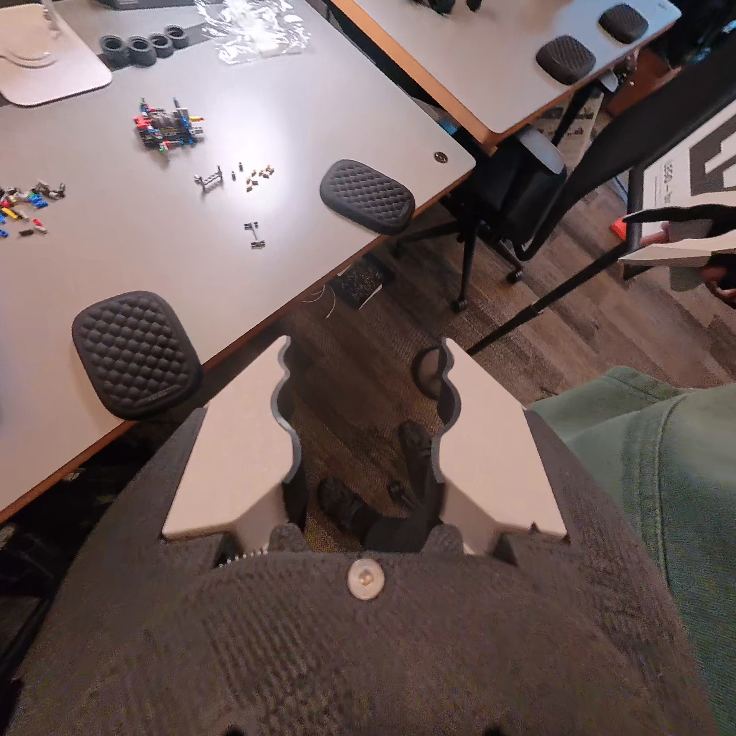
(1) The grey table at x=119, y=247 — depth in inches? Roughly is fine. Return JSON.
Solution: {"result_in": 19}
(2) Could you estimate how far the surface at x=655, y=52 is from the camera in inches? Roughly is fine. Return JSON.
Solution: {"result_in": 82}
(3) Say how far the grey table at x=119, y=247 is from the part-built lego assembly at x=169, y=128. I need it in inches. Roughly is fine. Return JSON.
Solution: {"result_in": 10}
